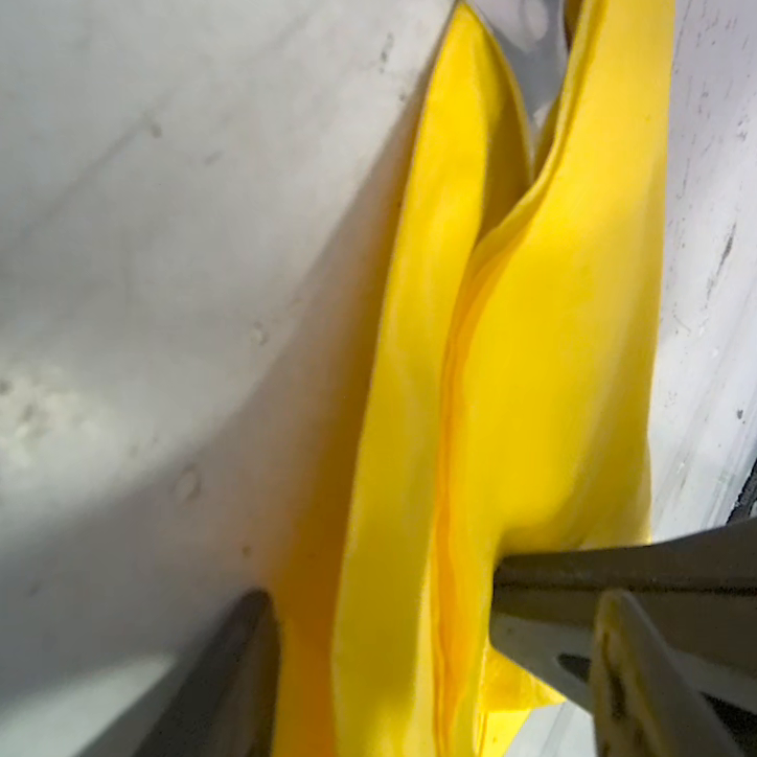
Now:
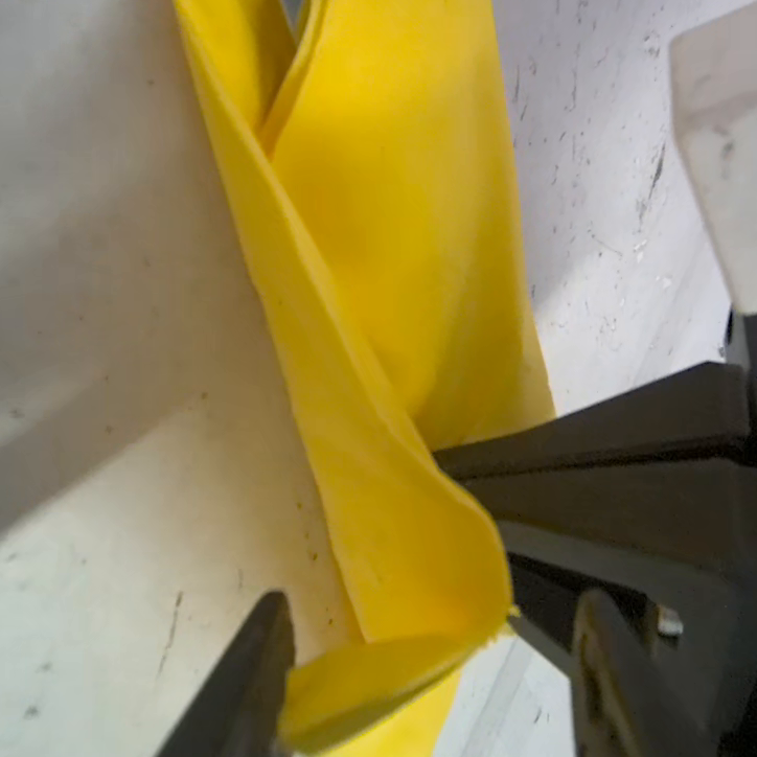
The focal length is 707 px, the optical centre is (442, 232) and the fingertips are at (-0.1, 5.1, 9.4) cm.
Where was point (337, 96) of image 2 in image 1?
[558, 222]
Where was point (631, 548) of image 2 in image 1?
out of view
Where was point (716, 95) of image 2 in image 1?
out of view
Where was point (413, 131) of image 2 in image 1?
[605, 248]
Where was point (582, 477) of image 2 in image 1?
[738, 606]
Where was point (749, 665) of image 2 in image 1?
out of view
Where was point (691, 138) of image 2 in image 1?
out of view
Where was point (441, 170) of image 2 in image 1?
[615, 284]
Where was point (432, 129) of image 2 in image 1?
[617, 244]
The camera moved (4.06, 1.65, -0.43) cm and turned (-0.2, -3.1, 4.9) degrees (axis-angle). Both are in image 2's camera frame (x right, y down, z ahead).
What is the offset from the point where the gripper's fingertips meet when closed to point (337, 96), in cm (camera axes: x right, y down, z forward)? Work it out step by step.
Match in image 1: (558, 222)
Lens distortion: small
With the camera's turn undone = (558, 222) rotated by (0.2, 3.1, -4.9) degrees = (596, 208)
Shift in x = 596 - 337 = 259 px
Pixels from centre = 596 - 442 = 154 px
Depth = (focal length * move right - pixels from centre * move ahead) / shift = (707 * 4.06 - 154 * (-0.43)) / 259 = (2870.42 - (-66.22)) / 259 = 2936.64 / 259 = 11.3 cm
Right of the camera ≈ -1.7 cm
Down from the camera ≈ -2.0 cm
Offset = (right, down, depth) - fingertips = (-1.7, -2.0, 11.3) - (-0.1, 5.1, 9.4) = (-1.6, -7.1, 1.9) cm
Between the fingers? no
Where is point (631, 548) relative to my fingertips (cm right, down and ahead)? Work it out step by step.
Match in image 1: out of view, so can't triangulate
Estimated depth ≈ 11.8 cm
Right of the camera ≈ 3.2 cm
Down from the camera ≈ 4.9 cm
Offset = (right, down, depth) - fingertips = (3.2, 4.9, 11.8) - (-0.1, 5.1, 9.4) = (3.3, -0.2, 2.4) cm
Between the fingers? no
